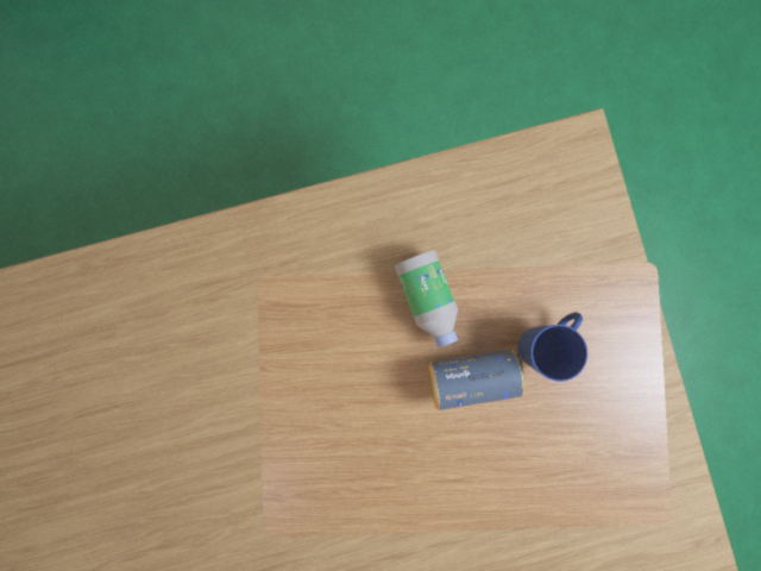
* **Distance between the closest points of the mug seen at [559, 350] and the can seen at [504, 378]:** 0.9 centimeters
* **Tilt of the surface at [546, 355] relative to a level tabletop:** 0°
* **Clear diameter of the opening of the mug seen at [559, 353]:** 6.9 centimeters
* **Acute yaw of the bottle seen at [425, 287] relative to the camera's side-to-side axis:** 69°
